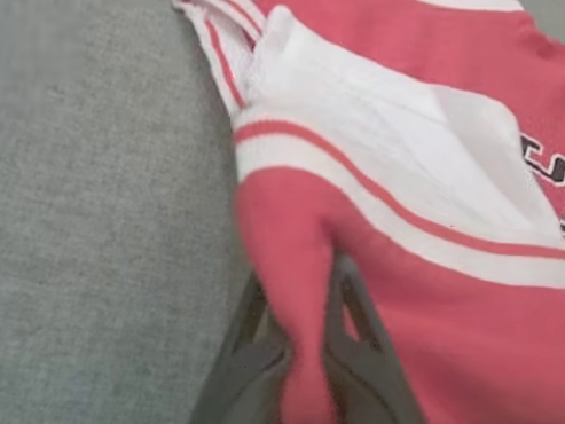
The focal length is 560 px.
So which is further, the surface at (111, 389) or the surface at (77, 102)?
the surface at (77, 102)
Camera distance of the surface at (15, 130)?
15.2 centimeters
Please estimate how far the surface at (111, 389) lies from the surface at (80, 226).
4.3 centimeters
Distance of the surface at (77, 102) relative to the surface at (15, 130)?
2.0 centimeters
